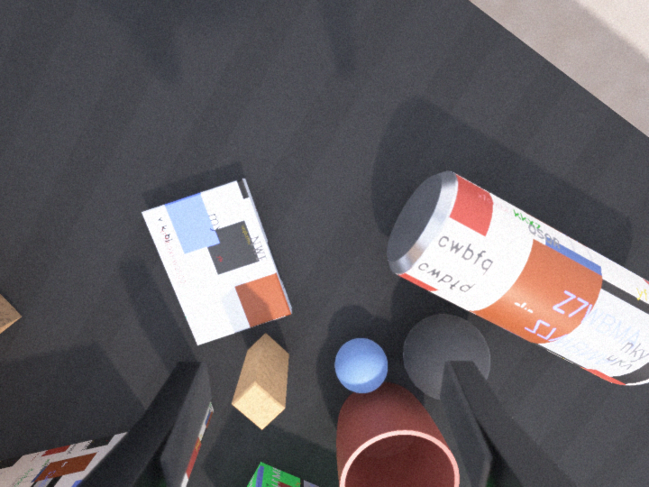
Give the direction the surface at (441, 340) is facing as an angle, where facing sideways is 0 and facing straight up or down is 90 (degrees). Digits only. 38
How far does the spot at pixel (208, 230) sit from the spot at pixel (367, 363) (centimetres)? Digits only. 10
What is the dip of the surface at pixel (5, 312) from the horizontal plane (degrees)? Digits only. 90
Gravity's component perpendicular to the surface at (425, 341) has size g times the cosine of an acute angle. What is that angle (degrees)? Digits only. 65
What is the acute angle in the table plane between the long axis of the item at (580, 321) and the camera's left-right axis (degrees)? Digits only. 28
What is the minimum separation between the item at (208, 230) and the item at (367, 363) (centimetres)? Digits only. 3
